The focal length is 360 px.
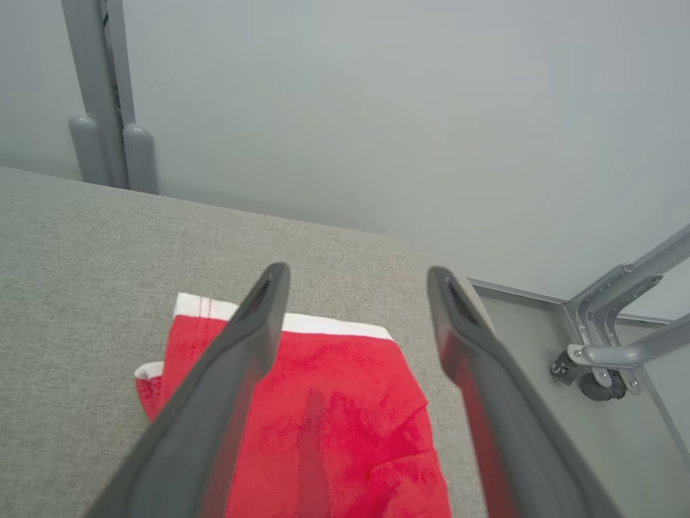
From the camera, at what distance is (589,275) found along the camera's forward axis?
0.735 m

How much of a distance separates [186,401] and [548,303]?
3.086 ft

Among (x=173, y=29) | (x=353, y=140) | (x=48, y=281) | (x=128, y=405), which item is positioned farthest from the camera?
(x=353, y=140)

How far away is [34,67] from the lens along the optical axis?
1.415 ft

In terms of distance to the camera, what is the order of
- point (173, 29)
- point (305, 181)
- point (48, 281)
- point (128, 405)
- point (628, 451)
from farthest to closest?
point (628, 451) > point (305, 181) > point (173, 29) > point (48, 281) > point (128, 405)

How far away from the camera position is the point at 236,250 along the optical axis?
27.6 cm

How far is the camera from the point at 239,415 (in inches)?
2.80

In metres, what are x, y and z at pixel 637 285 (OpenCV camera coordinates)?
(0.627, 0.056, 0.711)

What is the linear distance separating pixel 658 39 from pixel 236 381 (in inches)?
23.83

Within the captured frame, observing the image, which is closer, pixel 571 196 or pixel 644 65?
pixel 644 65

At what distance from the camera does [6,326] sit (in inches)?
7.45

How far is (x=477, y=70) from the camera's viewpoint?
0.438m

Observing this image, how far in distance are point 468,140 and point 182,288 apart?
446 mm

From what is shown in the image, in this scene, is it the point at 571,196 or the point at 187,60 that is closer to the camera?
the point at 187,60

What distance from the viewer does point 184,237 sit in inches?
10.63

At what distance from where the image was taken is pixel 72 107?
0.474 meters

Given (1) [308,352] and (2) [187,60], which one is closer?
(1) [308,352]

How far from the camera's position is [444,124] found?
0.495 metres

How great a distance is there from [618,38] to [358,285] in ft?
1.489

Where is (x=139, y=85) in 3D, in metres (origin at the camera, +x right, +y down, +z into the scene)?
(-0.268, -0.226, 0.459)

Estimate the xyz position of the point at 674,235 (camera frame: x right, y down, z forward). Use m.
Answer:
(0.638, -0.045, 0.632)

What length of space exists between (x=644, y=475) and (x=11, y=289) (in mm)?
1003

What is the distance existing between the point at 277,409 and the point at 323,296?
0.110 metres
